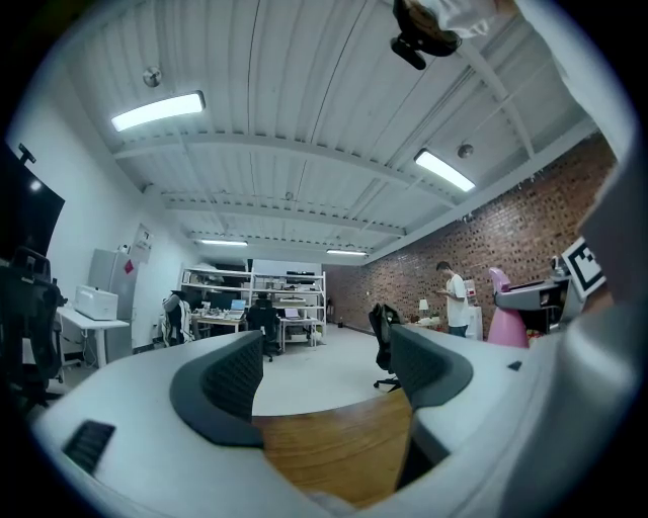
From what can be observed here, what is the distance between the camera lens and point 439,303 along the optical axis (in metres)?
2.539

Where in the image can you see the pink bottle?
(503, 316)

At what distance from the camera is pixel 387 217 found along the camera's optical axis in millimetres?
3179

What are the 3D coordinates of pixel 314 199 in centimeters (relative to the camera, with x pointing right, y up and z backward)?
(-20.5, 98.4, -259.2)

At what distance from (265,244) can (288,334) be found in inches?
95.54

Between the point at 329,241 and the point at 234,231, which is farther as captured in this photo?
the point at 329,241

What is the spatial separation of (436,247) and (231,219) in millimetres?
4409

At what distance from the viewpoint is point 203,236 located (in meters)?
3.359

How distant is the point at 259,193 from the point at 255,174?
0.426m

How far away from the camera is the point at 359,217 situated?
3158 millimetres

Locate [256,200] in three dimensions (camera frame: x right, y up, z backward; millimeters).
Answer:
(-1244, 986, -2521)

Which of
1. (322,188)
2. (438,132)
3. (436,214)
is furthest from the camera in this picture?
(436,214)

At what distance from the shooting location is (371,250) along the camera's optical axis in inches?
194.58

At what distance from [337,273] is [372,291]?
2.687 meters

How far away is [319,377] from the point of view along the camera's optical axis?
1863 mm

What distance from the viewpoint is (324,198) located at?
2583 millimetres

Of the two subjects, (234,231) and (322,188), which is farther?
(234,231)

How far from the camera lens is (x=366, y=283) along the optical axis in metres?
5.109
